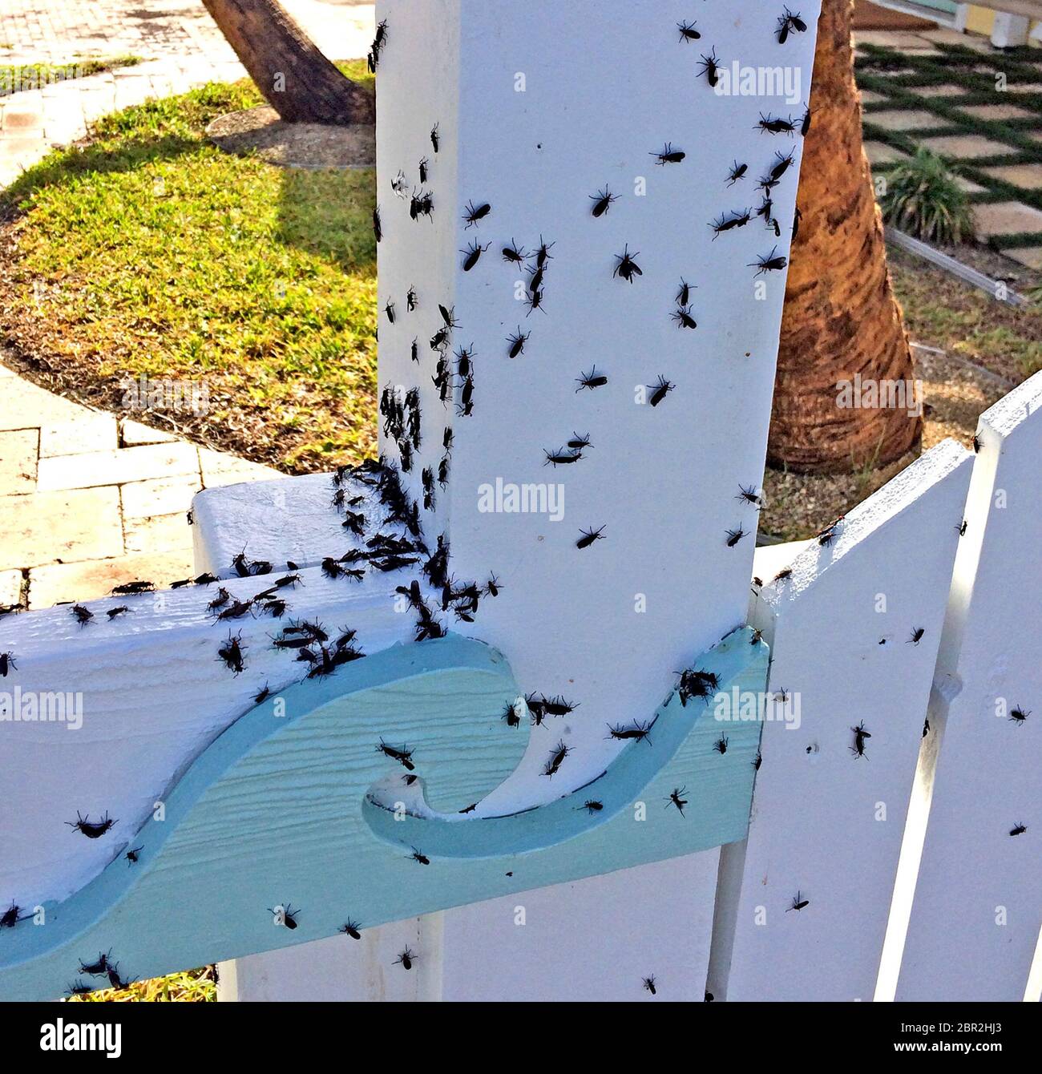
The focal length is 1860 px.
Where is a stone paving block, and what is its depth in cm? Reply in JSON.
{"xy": [104, 577], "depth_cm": 227.0}
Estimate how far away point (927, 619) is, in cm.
124.7
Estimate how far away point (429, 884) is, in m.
1.199
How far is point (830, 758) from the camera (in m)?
1.257
